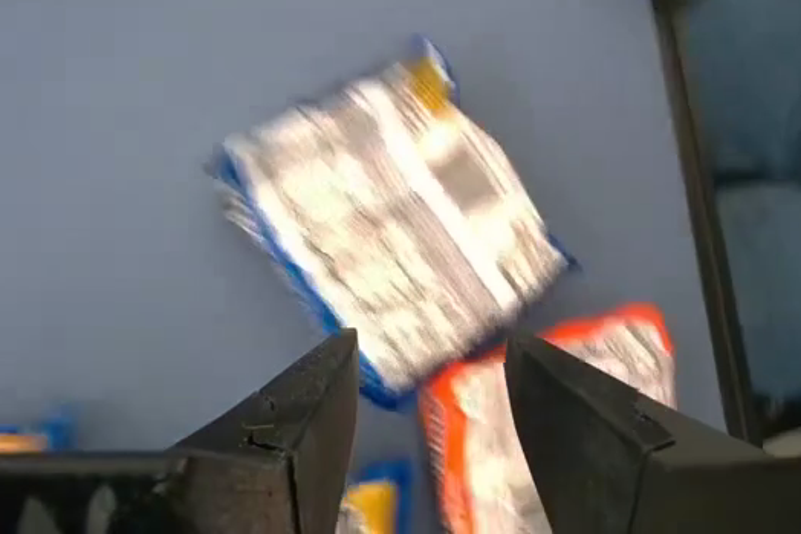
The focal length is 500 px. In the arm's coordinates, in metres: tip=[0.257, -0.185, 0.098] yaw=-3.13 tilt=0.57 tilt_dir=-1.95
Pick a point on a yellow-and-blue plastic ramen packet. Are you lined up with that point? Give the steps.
Yellow-and-blue plastic ramen packet: pixel (375, 510)
Going straight down, the gripper lands at: (367, 350)
Offset right in the image ≈ 0.005 m
Offset up in the image ≈ -0.057 m
Image right, in the arm's axes = (cos(yaw), sin(yaw)) = (cos(-3.13), sin(-3.13)) = (-1.000, -0.012)
Image up, in the arm's axes = (-sin(yaw), cos(yaw)) = (0.012, -1.000)
Move = offset right × image right + offset up × image up = 0.005 × (-1.000, -0.012) + (-0.057) × (0.012, -1.000) = (-0.006, 0.057) m
Goal = tip + move = (0.257, -0.185) + (-0.006, 0.057) = (0.251, -0.128) m
Distance to move = √((-0.006)² + 0.057²) = 0.057 m
Lined up (within 0.02 m)? 0.057 ≥ 0.02, so no
